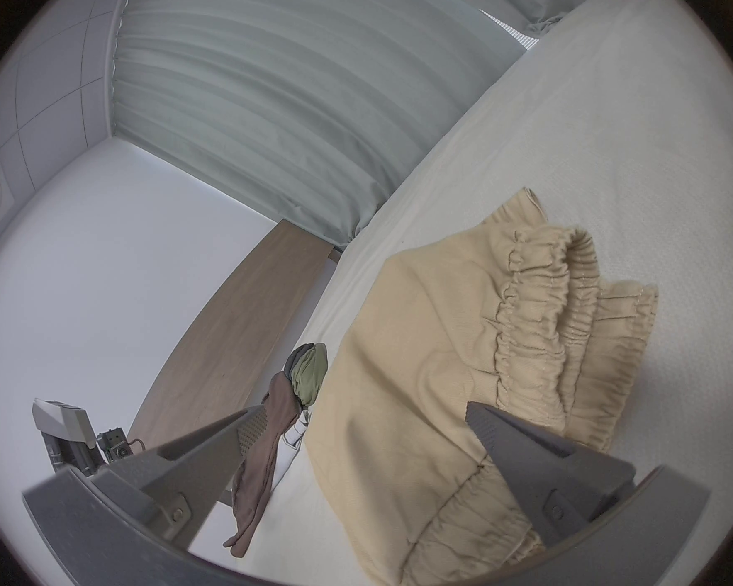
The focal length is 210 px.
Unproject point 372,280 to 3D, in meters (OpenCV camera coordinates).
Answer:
(0.012, -0.027, 0.455)

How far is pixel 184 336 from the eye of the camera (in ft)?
2.50

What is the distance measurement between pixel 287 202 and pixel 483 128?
118.8cm

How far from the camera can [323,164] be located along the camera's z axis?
1022 mm

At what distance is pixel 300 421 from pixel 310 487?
13.8 centimetres

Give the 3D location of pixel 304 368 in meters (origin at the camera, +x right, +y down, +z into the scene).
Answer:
(-0.126, 0.153, 0.412)

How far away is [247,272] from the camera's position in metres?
1.05

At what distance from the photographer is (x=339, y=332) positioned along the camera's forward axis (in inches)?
18.08

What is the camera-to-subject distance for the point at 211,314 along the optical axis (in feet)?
2.83

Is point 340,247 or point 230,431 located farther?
point 340,247

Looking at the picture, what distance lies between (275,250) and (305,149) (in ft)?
1.92

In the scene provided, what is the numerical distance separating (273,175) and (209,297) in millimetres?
775

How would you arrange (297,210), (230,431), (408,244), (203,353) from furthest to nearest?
(297,210) → (203,353) → (408,244) → (230,431)

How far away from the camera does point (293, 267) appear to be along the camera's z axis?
1189 mm

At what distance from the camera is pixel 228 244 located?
3.683ft

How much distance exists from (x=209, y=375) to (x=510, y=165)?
110.2 centimetres

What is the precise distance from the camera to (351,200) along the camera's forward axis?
114.7 centimetres

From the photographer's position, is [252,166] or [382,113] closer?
[382,113]

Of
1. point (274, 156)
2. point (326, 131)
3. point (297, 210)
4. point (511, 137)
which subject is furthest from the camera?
point (297, 210)

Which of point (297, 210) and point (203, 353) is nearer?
point (203, 353)

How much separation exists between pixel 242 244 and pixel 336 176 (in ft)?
2.23

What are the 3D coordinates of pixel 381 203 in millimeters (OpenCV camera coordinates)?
(77, -478, 1100)

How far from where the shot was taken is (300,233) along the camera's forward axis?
132.5cm
